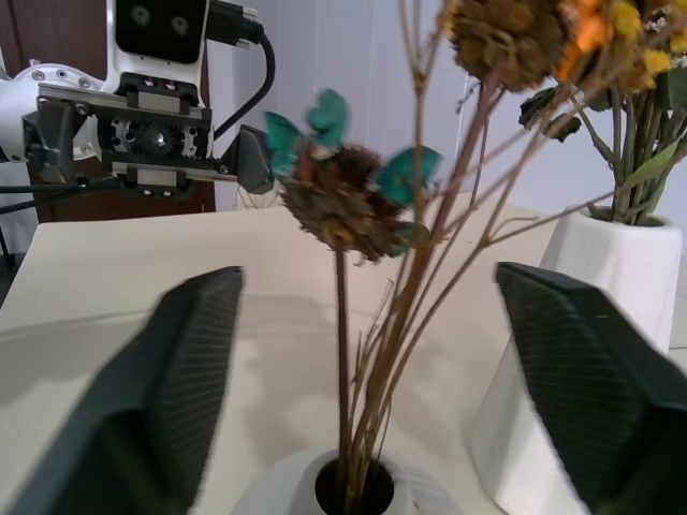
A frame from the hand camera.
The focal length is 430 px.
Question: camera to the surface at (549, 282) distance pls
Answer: 3.2in.

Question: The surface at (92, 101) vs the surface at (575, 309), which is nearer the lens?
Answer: The surface at (575, 309).

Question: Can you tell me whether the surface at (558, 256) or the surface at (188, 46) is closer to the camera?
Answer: The surface at (558, 256).

